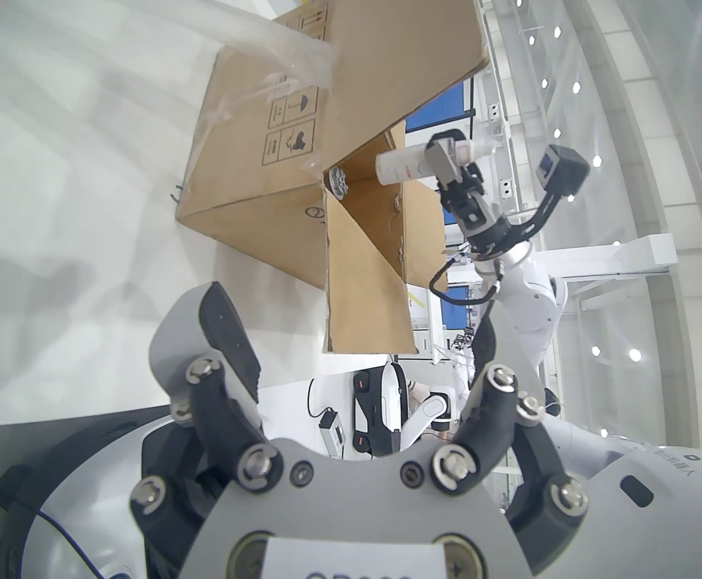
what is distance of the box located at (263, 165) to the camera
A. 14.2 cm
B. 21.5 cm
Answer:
B.
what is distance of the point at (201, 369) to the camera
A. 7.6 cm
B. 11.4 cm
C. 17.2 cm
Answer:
A.
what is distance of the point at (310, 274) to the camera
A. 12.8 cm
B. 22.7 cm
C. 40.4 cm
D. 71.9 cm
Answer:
C.
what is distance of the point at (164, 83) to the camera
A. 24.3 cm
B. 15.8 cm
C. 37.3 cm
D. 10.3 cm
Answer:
A.
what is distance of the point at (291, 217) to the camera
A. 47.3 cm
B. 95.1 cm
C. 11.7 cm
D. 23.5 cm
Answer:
D.
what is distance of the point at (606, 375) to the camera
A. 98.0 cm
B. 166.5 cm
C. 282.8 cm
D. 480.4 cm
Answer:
D.
